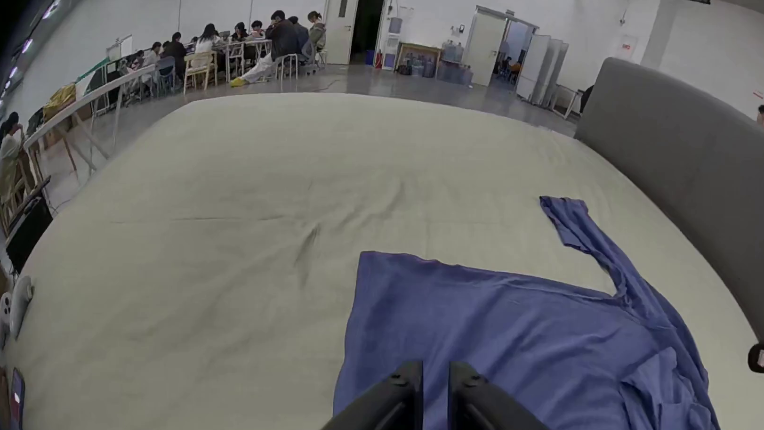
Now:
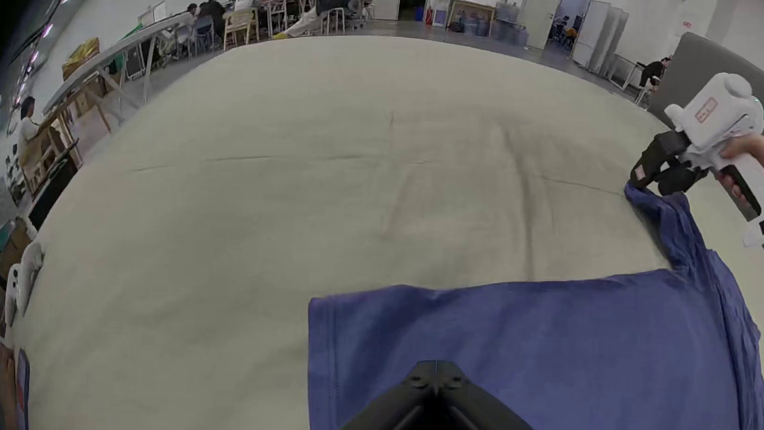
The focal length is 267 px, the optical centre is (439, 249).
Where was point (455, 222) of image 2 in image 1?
[341, 264]
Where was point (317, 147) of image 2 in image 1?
[251, 212]
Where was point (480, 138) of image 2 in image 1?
[377, 194]
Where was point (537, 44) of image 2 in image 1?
[481, 81]
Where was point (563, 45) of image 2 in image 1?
[508, 80]
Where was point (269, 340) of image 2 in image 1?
[215, 346]
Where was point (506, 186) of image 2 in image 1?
[388, 233]
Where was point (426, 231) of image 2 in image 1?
[319, 273]
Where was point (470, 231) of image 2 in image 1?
[352, 270]
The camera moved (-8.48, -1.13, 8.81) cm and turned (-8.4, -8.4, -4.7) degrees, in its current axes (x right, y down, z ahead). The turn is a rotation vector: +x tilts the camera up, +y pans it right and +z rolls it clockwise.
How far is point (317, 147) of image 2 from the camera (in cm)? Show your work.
In image 1: (251, 212)
Lens distortion: too large to triangulate
Depth by eye ≈ 27.5 cm
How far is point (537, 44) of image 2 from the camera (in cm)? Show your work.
In image 1: (481, 81)
Lens distortion: too large to triangulate
Depth by eye ≈ 506.9 cm
